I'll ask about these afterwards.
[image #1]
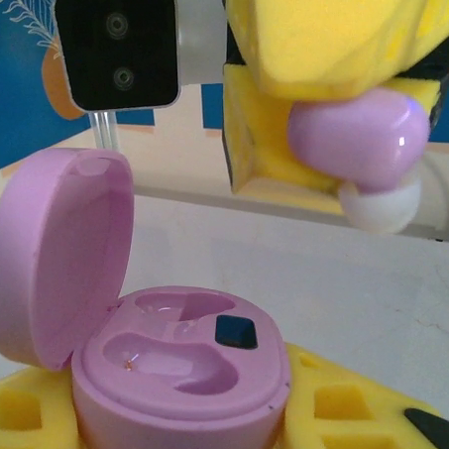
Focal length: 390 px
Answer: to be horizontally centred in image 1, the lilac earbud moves left.
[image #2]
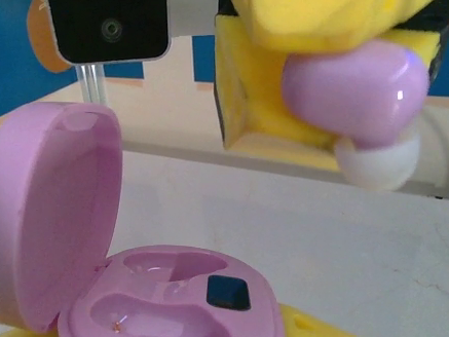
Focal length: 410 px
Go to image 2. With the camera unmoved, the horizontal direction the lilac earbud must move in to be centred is left.
